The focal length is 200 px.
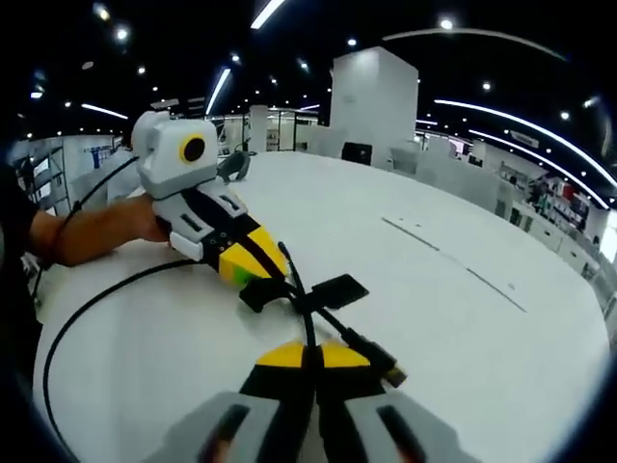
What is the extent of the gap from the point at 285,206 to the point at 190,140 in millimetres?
253

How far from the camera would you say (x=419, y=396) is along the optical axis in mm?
92

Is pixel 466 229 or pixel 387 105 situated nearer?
pixel 466 229

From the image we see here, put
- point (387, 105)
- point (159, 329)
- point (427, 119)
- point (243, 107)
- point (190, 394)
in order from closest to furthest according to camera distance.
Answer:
point (190, 394), point (159, 329), point (387, 105), point (427, 119), point (243, 107)

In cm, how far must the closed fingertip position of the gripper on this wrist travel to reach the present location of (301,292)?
4.9

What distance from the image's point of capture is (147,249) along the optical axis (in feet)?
0.723

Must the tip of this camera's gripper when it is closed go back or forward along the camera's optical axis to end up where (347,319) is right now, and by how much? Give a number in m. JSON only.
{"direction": "forward", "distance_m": 0.028}

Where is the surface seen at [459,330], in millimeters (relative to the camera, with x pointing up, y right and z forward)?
(-79, 137, 138)

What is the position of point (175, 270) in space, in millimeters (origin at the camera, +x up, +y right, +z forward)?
(-29, -151, 191)

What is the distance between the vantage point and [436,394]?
0.090m

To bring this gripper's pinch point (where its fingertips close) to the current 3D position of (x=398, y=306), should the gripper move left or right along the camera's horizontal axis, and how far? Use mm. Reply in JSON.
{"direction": "right", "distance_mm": 70}

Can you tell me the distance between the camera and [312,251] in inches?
9.71

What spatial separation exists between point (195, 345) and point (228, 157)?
59.1cm

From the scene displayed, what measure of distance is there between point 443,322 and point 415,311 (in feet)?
0.103

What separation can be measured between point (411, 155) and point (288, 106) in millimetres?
4775

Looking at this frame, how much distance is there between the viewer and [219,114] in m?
4.920

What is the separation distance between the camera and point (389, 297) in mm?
180

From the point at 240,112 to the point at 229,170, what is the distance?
20.671 ft

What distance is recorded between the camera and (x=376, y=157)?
2.537 metres

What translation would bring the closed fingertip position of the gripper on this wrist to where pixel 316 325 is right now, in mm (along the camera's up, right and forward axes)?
(-8, -6, 22)

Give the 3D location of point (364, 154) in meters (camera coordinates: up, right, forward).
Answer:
(1.196, 0.725, 2.448)

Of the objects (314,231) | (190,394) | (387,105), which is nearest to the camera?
(190,394)

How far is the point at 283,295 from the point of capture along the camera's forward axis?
0.536 ft

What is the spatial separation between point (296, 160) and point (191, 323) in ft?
3.559

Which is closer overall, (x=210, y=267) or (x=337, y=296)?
(x=337, y=296)

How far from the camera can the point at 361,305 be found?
0.560 ft

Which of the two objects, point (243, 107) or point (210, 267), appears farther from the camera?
point (243, 107)
